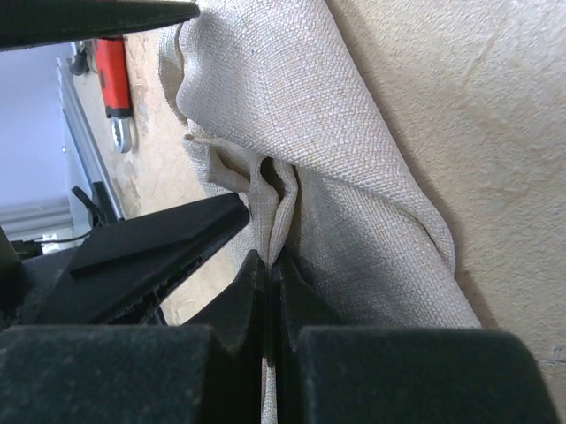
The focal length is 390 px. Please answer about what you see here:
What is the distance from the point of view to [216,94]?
0.117 meters

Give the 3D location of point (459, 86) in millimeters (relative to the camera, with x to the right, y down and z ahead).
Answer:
(41, -29, 89)

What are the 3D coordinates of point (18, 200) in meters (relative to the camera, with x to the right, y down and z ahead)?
(-0.462, -0.019, 0.652)

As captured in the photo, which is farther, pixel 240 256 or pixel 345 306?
pixel 240 256

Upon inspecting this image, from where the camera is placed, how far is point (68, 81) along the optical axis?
0.495 metres

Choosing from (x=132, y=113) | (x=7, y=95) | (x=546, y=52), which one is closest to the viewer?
(x=546, y=52)

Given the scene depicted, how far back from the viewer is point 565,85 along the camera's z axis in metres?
0.073

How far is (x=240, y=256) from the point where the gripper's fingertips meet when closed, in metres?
0.034

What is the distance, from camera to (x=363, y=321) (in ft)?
0.355

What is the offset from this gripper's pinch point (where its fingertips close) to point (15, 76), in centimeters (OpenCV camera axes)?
(-34.6, -19.6, 34.4)

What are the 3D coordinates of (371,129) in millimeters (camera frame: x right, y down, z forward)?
(22, -21, 97)

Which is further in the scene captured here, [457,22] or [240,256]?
[240,256]

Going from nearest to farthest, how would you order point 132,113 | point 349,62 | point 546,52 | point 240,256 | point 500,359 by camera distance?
point 500,359 < point 546,52 < point 349,62 < point 240,256 < point 132,113

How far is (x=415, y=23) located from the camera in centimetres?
9.5

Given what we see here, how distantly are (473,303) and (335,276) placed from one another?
1.46 inches

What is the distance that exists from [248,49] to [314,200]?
1.83 inches

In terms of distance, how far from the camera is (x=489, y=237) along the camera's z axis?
0.090m

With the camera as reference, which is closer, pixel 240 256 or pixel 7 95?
pixel 240 256

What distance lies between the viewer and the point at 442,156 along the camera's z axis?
3.77 inches

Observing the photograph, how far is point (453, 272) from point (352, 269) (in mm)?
26

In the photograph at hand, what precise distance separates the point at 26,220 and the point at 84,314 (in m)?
0.677

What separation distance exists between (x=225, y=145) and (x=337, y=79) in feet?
0.153

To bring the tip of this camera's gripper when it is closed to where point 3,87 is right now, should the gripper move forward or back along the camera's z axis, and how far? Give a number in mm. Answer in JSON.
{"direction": "forward", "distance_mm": 346}

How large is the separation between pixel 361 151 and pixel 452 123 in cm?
2.2

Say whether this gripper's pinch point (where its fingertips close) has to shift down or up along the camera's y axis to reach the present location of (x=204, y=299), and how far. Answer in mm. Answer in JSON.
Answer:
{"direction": "down", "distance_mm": 39}

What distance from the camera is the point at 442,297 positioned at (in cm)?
9.1

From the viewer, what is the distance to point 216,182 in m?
0.133
